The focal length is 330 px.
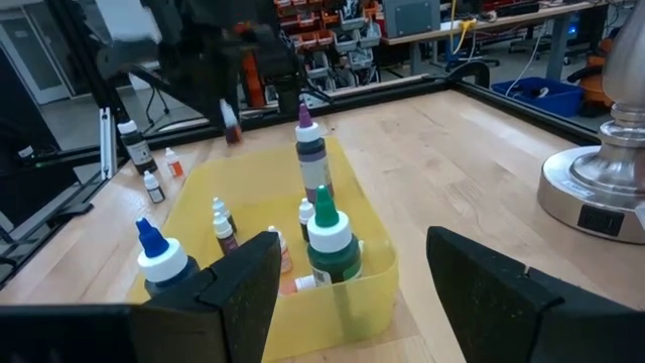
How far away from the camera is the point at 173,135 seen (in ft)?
2.308

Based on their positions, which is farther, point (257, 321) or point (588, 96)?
point (588, 96)

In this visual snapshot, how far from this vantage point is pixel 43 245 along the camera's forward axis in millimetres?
433

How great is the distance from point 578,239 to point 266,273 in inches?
12.33

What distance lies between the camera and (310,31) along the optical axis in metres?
1.935

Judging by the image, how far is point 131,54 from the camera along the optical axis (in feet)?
0.845

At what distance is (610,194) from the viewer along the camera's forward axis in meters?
0.277

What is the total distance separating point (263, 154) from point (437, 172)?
0.744 ft

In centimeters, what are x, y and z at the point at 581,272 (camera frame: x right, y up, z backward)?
(20.3, -7.0, -25.5)

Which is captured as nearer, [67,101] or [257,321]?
[257,321]

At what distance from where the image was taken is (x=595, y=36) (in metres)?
2.755

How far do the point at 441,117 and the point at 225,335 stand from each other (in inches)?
23.43

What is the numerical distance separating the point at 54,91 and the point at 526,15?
560.5 centimetres

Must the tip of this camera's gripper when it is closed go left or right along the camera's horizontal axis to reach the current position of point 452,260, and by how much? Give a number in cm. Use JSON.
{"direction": "right", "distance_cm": 2.4}

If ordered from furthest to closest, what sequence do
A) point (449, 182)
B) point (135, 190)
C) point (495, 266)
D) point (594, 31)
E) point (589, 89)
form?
point (594, 31), point (589, 89), point (135, 190), point (449, 182), point (495, 266)

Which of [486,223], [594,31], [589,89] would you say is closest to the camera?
[486,223]

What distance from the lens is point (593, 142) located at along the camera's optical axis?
15.95 inches

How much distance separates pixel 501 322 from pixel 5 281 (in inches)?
20.09

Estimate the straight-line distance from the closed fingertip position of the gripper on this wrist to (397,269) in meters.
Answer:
0.108

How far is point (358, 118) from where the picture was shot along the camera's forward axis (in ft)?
2.150

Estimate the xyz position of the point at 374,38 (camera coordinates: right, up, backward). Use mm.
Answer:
(298, 845, -1899)

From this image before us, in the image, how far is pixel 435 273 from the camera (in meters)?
0.098

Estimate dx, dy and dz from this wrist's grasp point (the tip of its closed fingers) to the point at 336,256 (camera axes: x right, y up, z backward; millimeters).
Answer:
(-3, -25, -86)

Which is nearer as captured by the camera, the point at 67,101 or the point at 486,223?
the point at 486,223

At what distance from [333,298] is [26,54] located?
5.911 meters

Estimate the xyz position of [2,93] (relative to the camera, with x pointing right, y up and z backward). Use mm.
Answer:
(-2041, 575, -2062)

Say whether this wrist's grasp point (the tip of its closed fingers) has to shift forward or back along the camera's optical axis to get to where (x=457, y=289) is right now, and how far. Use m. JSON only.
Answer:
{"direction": "back", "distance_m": 0.023}
